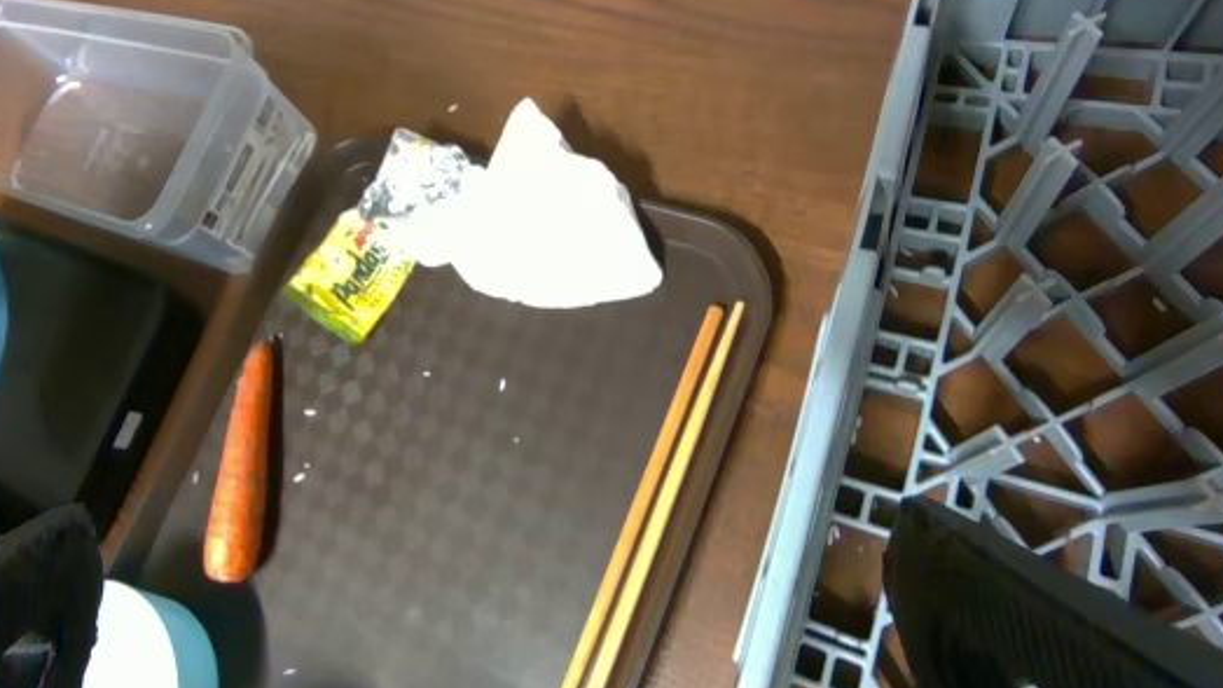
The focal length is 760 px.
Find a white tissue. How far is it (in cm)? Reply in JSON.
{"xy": [536, 232], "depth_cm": 39.8}
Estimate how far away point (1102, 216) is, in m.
0.325
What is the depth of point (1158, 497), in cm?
27.5
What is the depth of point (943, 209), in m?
0.343
